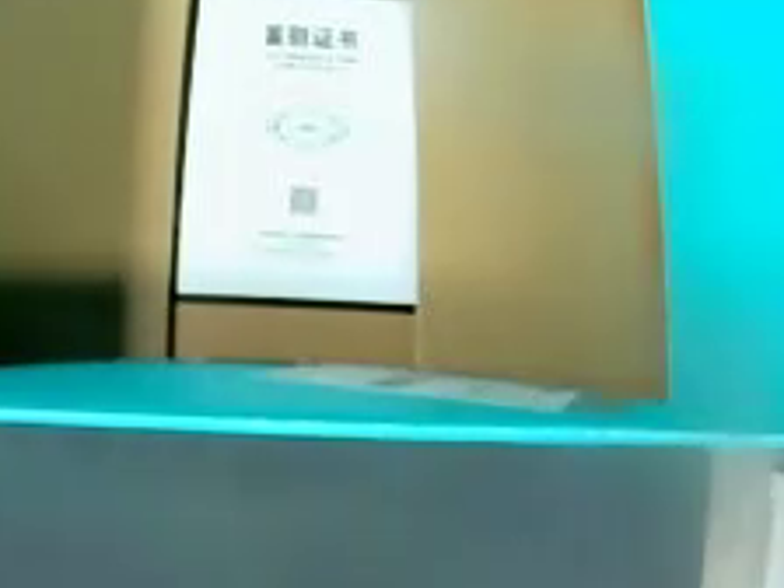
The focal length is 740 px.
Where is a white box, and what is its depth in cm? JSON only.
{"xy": [299, 197], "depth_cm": 34.6}
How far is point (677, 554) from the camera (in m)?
0.356
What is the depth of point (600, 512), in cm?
35.4
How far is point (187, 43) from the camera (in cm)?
34.4
